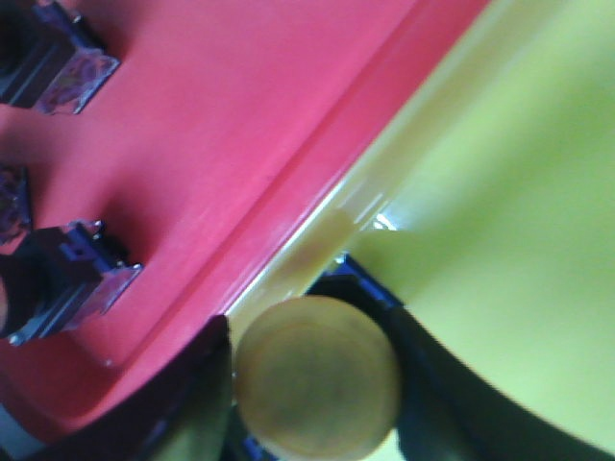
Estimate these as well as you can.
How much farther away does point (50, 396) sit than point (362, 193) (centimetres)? around 2.9 cm
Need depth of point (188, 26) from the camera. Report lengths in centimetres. around 19.3 cm
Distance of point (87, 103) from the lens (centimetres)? around 20.9 cm
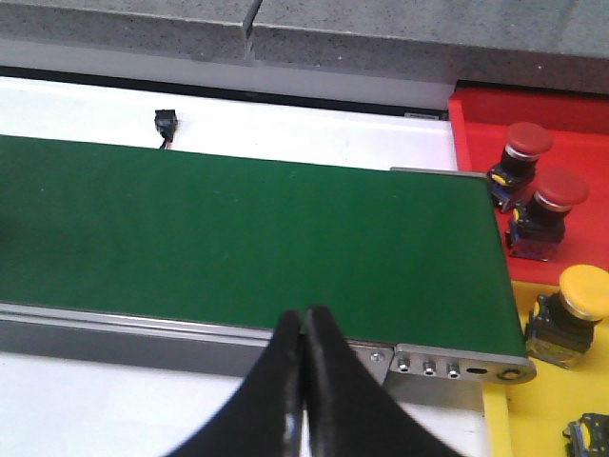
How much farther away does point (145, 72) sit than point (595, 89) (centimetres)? around 7.4 cm
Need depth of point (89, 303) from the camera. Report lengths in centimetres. around 28.4 cm
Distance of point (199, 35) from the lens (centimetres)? around 48.4 cm
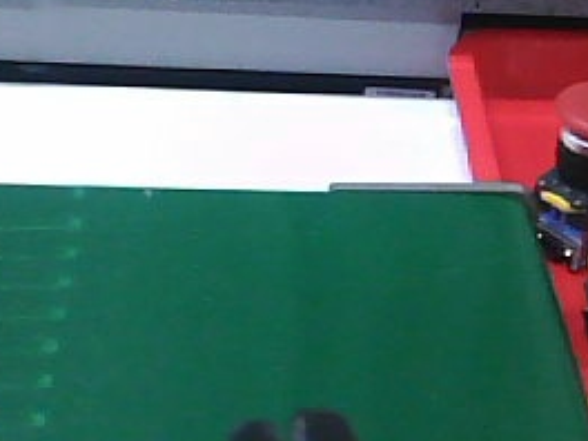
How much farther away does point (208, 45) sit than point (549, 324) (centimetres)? around 21.6 cm
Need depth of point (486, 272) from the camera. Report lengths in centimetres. around 38.3 cm
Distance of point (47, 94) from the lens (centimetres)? around 57.9 cm
